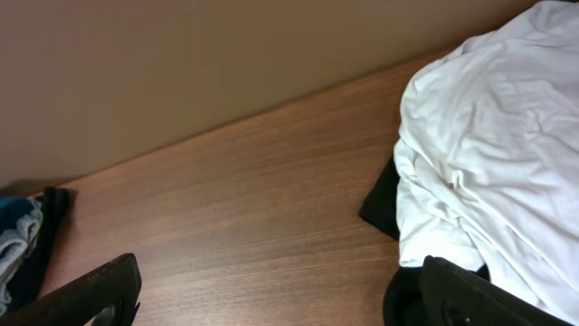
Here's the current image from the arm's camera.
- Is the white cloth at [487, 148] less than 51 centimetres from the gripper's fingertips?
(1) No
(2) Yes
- 2
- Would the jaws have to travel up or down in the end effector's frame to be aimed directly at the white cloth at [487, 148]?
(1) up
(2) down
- 2
